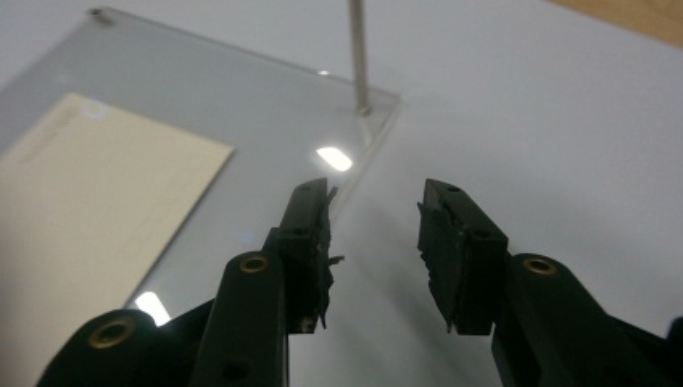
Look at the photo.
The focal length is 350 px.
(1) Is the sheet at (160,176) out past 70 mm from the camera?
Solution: Yes.
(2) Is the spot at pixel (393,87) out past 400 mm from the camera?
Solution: No.
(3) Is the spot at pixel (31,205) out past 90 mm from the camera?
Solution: Yes.
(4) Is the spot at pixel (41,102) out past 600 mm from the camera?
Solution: No.
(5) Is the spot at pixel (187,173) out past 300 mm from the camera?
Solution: No.
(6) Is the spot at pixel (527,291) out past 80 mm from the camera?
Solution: No.
